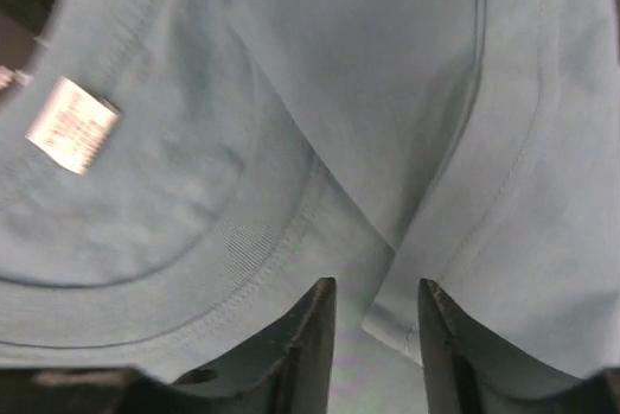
[INFO] the white label @ (71, 129) horizontal side vs hand: left
[INFO] the white label @ (71, 129) depth value (inches): 6
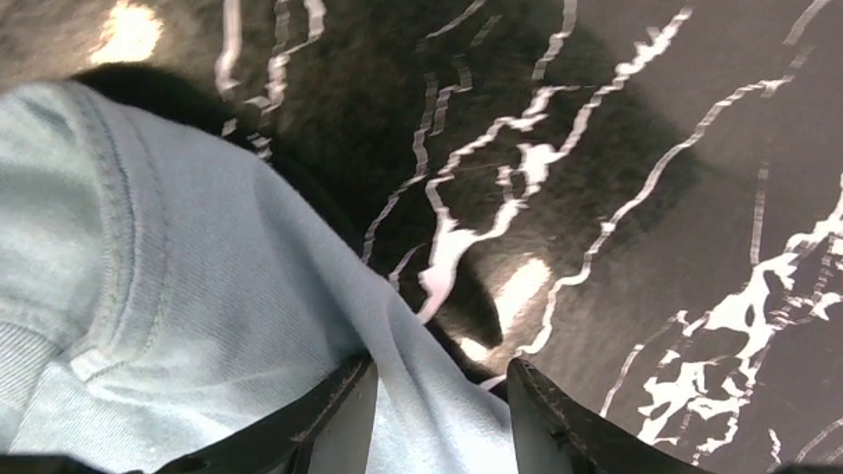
[INFO] the cloth @ (180, 297) horizontal side vs hand: left
[INFO] the cloth @ (180, 297) depth value (inches): 5
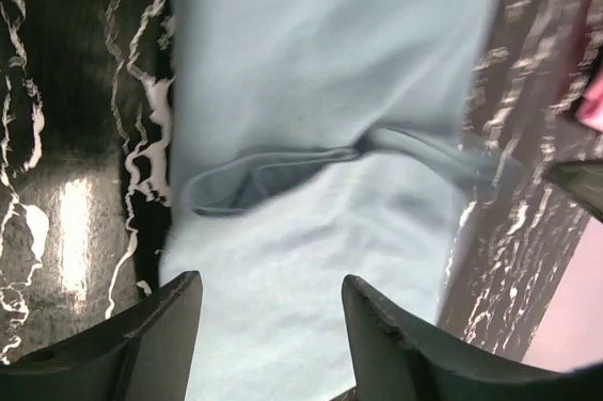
[INFO] the blue-grey cloth @ (321, 169) horizontal side vs hand: right
[INFO] the blue-grey cloth @ (321, 169) depth value (inches): 9
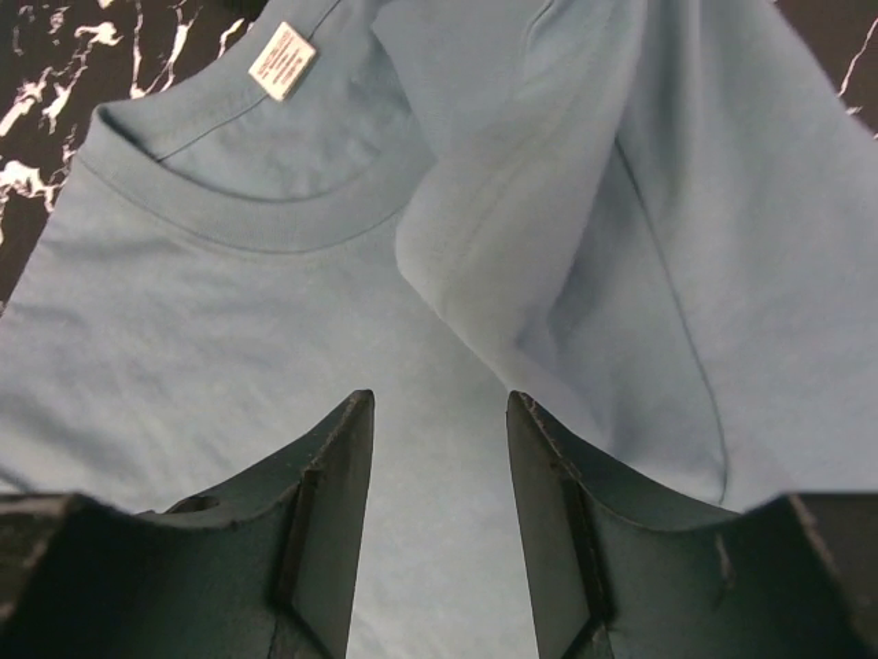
[INFO] the white label @ (288, 54) horizontal side vs hand: left
[INFO] the white label @ (288, 54) depth value (inches): 8
